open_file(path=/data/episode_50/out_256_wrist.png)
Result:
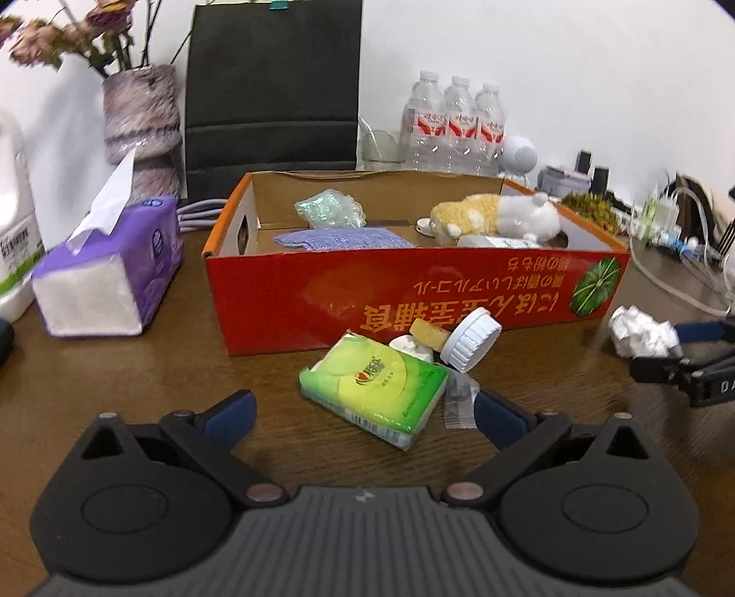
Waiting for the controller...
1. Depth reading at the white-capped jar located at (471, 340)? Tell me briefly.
Roughly 18.9 centimetres.
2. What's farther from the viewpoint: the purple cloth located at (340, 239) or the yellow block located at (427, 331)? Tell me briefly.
Looks like the purple cloth.
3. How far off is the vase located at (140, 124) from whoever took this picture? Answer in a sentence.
It's roughly 36.6 centimetres from the lens.
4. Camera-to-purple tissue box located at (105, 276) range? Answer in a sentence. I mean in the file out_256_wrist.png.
The camera is 18.5 centimetres from the purple tissue box located at (105, 276).
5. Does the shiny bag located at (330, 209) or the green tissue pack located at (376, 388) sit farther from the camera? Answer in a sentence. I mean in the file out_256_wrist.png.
The shiny bag sits farther back.
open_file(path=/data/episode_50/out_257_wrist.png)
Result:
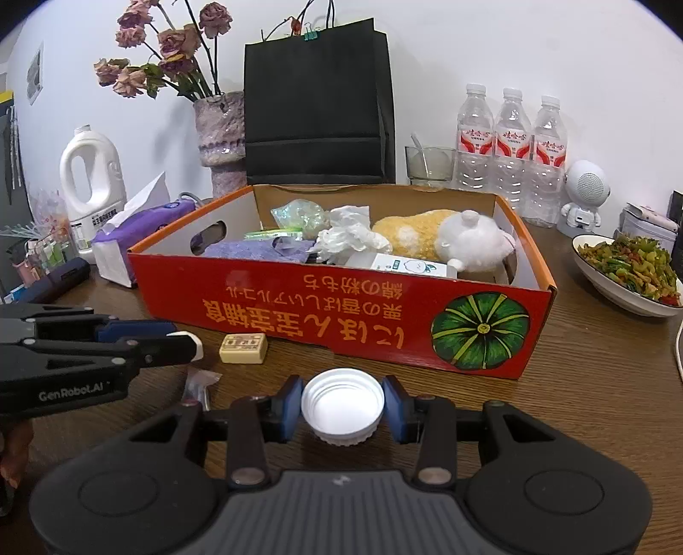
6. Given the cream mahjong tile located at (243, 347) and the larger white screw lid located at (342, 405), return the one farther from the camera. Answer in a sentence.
It would be the cream mahjong tile.
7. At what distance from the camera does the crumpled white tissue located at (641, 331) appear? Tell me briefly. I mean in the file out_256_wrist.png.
Close to 20.1 centimetres.
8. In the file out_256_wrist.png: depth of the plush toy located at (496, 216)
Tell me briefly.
33.8 centimetres or so.
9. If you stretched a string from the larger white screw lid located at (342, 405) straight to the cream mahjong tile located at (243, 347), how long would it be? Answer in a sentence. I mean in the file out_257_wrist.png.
I'd say 11.6 centimetres.
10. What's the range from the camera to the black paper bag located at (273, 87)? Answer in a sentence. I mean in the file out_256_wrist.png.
It's roughly 40.1 centimetres from the lens.
